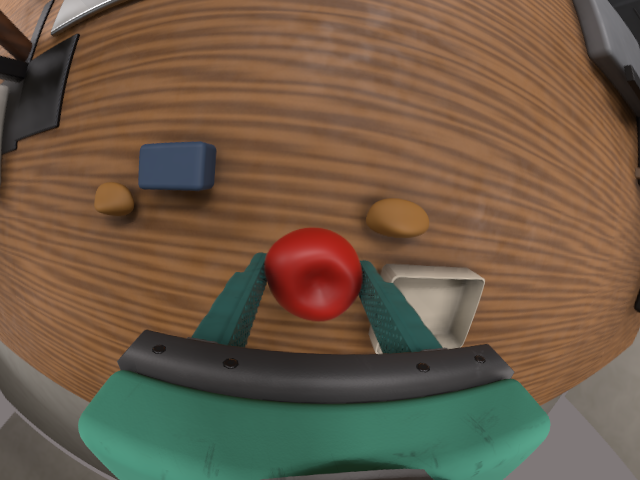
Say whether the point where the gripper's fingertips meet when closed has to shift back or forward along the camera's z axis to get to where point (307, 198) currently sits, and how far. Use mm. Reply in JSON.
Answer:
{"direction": "forward", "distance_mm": 123}

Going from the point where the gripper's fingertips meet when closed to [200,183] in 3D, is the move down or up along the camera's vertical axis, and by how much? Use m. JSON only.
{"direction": "up", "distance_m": 0.091}

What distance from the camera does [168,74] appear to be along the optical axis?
0.27m

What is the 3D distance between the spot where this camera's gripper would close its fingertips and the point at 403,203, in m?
0.17

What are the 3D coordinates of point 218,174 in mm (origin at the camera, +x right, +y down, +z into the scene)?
(-136, -88, 315)

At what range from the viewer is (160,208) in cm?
32.0

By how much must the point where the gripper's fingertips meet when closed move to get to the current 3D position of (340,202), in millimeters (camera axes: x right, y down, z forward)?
(33, -75, 127)

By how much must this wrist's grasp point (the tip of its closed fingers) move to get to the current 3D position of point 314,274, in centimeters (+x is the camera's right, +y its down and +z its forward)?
(0.2, -0.1, -3.2)

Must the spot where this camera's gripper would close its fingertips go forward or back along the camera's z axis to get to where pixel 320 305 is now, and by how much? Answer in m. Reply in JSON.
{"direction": "back", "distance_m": 0.030}

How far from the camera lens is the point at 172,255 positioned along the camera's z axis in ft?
1.11

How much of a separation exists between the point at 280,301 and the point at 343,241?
0.06m

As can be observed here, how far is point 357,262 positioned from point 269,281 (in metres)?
0.06

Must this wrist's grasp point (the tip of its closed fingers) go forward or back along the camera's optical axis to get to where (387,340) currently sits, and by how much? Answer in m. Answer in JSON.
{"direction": "back", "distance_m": 0.087}

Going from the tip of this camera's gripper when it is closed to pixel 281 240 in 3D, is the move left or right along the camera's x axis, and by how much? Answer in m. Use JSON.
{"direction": "left", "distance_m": 0.020}

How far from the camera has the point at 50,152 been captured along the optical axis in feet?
0.89

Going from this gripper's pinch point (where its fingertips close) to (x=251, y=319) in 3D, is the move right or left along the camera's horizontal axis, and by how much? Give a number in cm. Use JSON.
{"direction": "left", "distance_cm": 3.3}

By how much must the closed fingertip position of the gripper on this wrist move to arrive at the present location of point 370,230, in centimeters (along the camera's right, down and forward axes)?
(7.6, -3.8, 13.8)

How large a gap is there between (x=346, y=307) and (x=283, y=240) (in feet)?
0.22

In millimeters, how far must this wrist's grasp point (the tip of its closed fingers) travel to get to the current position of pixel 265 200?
158

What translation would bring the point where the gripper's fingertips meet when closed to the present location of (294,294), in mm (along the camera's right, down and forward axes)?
(-11, 12, -37)
